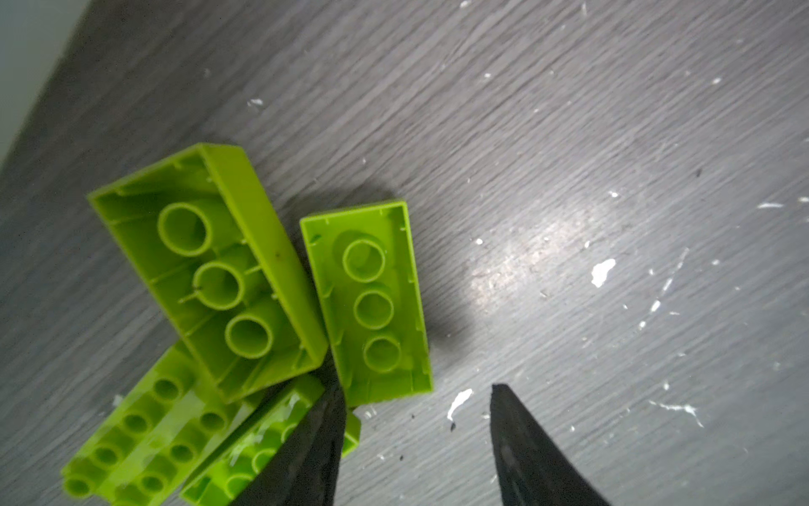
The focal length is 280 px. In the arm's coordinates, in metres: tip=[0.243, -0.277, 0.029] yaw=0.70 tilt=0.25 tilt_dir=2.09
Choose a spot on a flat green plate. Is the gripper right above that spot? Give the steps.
Flat green plate: pixel (372, 302)
Spot straight below the gripper: (411, 395)
Error right in the image: about -0.012 m
Error up in the image: about 0.031 m
Image right, in the arm's axes = (cos(yaw), sin(yaw)) = (cos(0.70), sin(0.70)) = (0.765, 0.644)
Image up, in the arm's axes = (-sin(yaw), cos(yaw)) = (-0.644, 0.765)
Move = error right * image right + error up * image up = -0.012 * (0.765, 0.644) + 0.031 * (-0.644, 0.765) = (-0.029, 0.016) m
New position = tip + move = (0.243, -0.277) + (-0.029, 0.016) = (0.214, -0.261) m
Distance to move = sqrt((-0.029)^2 + 0.016^2) = 0.033 m
Lined up (within 0.02 m)? 0.033 >= 0.02, so no
